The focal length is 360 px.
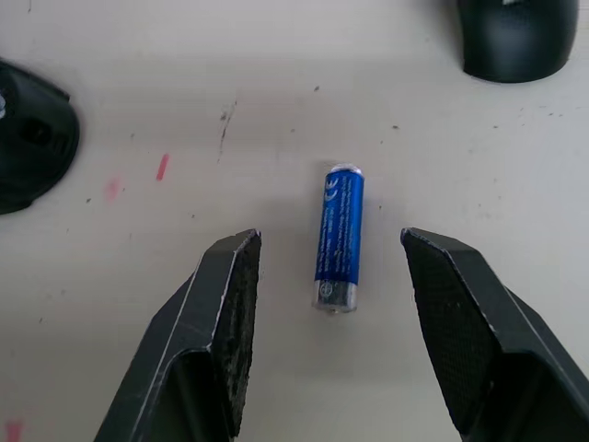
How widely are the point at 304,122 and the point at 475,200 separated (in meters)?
0.074

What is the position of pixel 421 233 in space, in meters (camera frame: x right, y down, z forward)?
(0.034, 0.003, 0.090)

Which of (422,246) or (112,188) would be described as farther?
(112,188)

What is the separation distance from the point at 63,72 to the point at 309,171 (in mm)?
123

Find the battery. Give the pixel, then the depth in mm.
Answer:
[339,237], 117 mm

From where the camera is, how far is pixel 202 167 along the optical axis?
0.464 ft

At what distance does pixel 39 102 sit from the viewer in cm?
13.3

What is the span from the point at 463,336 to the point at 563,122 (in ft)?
0.436

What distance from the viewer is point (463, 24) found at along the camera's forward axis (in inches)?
5.74

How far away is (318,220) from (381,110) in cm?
5.7

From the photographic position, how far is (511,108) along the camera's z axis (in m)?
0.150

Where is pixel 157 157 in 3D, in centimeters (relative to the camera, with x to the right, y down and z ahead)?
(-5.3, -2.5, 14.4)

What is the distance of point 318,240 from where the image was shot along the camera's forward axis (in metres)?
0.129

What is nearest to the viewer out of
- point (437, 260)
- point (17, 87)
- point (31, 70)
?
point (437, 260)

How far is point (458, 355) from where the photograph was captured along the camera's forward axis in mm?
67

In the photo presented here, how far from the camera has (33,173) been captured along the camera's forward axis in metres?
0.131

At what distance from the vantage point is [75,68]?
0.161m

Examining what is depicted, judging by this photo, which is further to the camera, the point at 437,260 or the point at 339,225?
the point at 339,225
